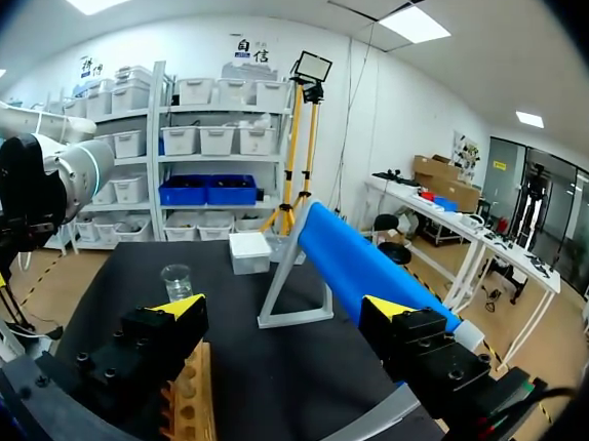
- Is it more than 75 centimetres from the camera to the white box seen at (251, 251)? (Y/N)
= N
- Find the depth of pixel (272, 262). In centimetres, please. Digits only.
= 64.1
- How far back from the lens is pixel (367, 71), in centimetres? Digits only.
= 220.7
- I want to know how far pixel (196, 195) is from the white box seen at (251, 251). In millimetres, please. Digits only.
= 1298
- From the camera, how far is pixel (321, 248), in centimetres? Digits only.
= 27.3
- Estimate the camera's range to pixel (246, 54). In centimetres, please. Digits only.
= 177.2
